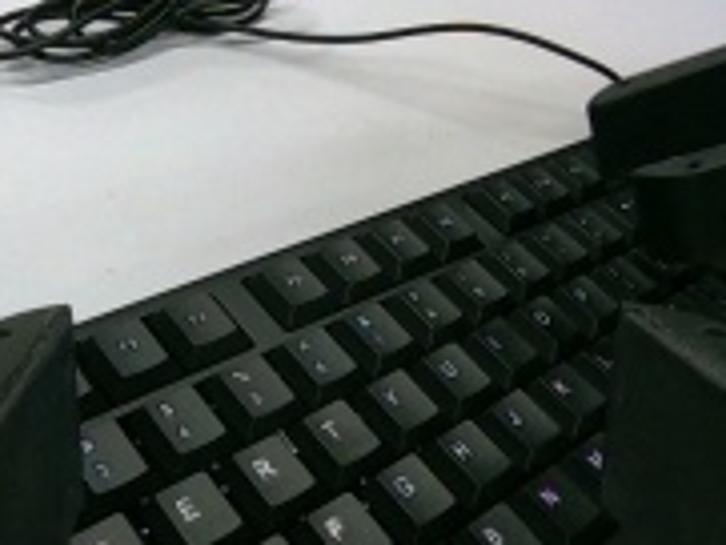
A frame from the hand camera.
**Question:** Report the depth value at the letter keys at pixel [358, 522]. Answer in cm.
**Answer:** 17.2 cm from the camera.

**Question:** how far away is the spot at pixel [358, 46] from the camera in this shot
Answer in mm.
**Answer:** Its depth is about 370 mm.

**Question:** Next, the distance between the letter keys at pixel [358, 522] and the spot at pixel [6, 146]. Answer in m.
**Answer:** 0.165 m

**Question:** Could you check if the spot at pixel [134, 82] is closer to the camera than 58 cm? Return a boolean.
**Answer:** True

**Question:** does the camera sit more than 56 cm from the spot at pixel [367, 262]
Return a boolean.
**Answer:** False

